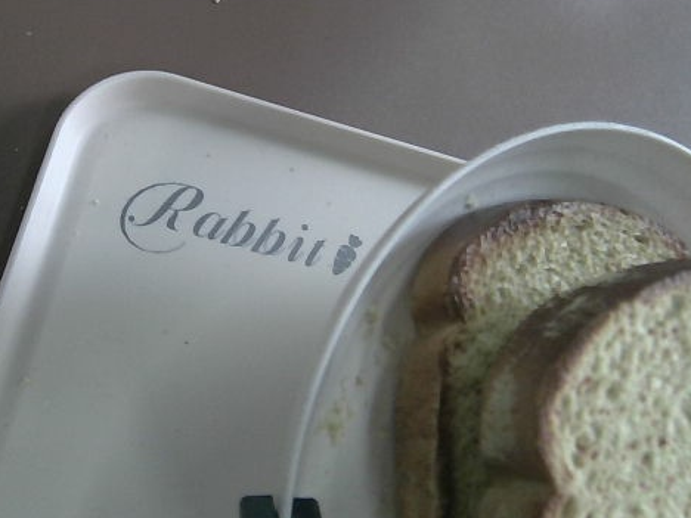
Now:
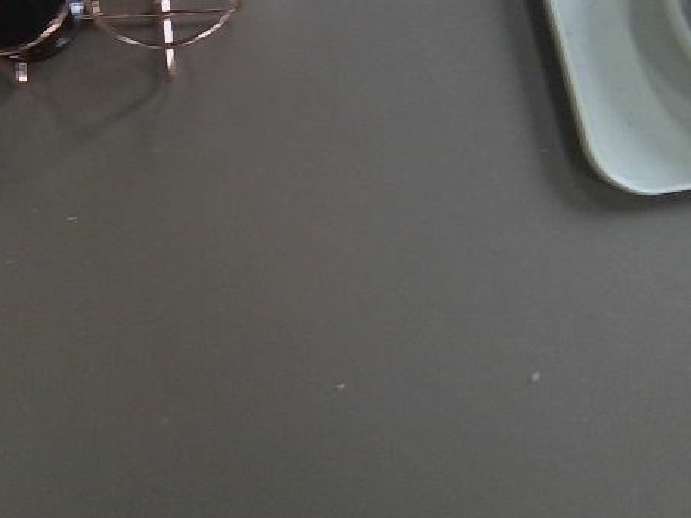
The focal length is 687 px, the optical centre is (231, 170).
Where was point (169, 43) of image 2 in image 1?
out of view
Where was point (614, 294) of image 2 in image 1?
out of view
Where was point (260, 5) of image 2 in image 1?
out of view
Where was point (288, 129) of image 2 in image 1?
out of view
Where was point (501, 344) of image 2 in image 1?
out of view
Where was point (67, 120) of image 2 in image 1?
out of view
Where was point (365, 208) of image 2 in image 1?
out of view
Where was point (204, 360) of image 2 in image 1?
out of view
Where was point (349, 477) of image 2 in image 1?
out of view
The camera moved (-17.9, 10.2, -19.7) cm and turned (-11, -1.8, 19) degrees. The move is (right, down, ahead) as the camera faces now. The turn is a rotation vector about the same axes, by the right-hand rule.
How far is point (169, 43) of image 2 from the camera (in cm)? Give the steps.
Match in image 1: out of view, so can't triangulate
Depth ≈ 40.8 cm
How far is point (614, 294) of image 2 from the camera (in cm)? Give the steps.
Match in image 1: out of view, so can't triangulate
Depth ≈ 40.4 cm
